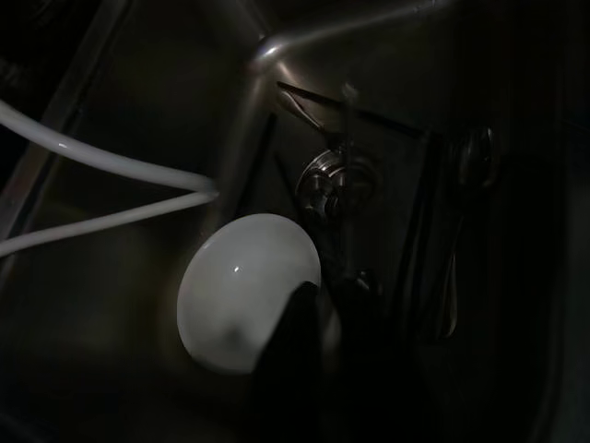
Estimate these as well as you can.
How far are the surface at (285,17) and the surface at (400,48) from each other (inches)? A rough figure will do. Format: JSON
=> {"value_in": 6}
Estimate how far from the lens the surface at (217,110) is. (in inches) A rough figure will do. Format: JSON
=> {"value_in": 19}
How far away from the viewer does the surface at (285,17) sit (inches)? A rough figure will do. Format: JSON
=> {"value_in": 19}
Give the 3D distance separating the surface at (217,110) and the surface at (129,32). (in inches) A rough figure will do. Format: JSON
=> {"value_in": 5}
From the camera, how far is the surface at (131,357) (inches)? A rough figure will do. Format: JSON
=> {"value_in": 14}
